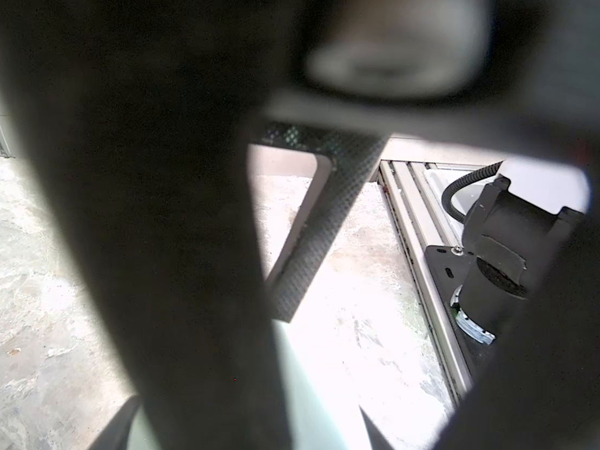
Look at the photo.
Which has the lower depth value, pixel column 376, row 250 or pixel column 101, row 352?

Pixel column 101, row 352

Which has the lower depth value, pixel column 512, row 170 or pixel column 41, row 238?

Pixel column 512, row 170

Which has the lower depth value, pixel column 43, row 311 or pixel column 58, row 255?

Pixel column 43, row 311

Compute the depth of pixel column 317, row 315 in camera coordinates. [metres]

Approx. 0.401 metres

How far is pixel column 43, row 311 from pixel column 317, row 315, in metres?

Approx. 0.294 metres

